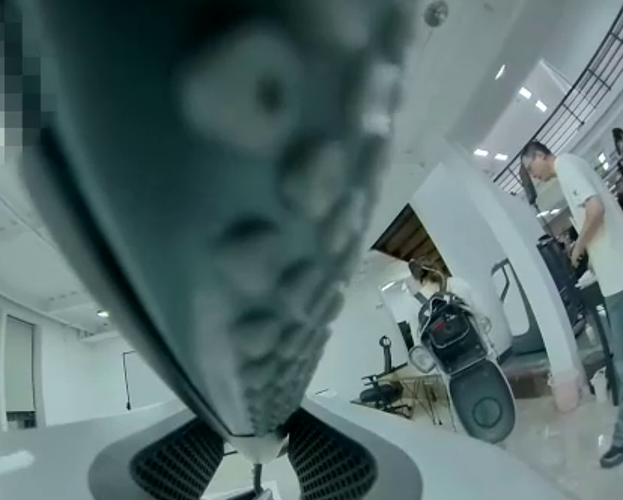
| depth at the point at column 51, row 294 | 2.0 metres |
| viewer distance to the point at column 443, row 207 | 2.9 metres |
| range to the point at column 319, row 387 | 4.0 metres |
